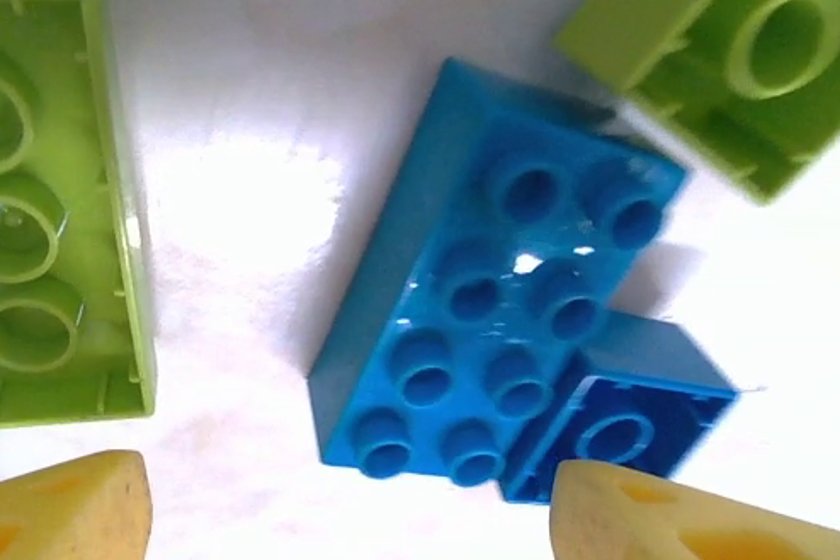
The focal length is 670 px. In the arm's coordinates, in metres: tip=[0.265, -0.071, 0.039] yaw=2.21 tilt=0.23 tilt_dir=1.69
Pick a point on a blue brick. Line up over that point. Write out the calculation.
Blue brick: pixel (495, 291)
Where the gripper would land: (337, 422)
Offset right in the picture ~ 0.022 m
Offset up in the picture ~ 0.023 m
Picture right, in the arm's axes = (cos(yaw), sin(yaw)) = (cos(2.21), sin(2.21)) = (-0.597, 0.803)
Picture up, in the arm's axes = (-sin(yaw), cos(yaw)) = (-0.803, -0.597)
Move = offset right * picture right + offset up * picture up = 0.022 * (-0.597, 0.803) + 0.023 * (-0.803, -0.597) = (-0.032, 0.004) m
Goal = tip + move = (0.265, -0.071) + (-0.032, 0.004) = (0.233, -0.067) m
Distance to move = sqrt((-0.032)**2 + 0.004**2) = 0.032 m
Lined up before moving (within 0.02 m)? 0.032 >= 0.02, so no
